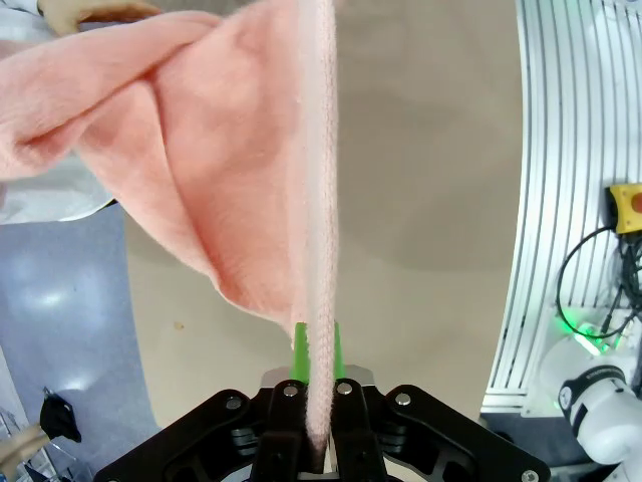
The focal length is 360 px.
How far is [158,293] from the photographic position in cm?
55.8

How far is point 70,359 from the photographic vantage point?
192.9 cm

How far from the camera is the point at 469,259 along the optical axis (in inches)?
17.38

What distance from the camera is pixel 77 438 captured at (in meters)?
2.098

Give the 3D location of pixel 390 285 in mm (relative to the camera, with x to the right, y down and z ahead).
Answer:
(94, 51, 471)

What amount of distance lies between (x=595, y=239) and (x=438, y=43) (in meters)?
0.433

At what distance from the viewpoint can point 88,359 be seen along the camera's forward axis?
1875mm

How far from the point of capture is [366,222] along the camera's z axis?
0.462 m

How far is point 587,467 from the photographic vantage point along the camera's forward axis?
1.384 m

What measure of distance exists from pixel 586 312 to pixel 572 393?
168mm

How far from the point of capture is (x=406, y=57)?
1.334 ft

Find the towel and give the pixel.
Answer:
(222, 171)

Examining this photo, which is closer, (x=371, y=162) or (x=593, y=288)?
(x=371, y=162)

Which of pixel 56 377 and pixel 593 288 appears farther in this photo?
pixel 56 377

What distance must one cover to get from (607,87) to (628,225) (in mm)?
247

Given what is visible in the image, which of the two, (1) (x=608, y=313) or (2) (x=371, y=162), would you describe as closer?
(2) (x=371, y=162)

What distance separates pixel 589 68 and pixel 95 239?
6.739ft

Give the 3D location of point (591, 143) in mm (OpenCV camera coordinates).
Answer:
(469, -180, 483)
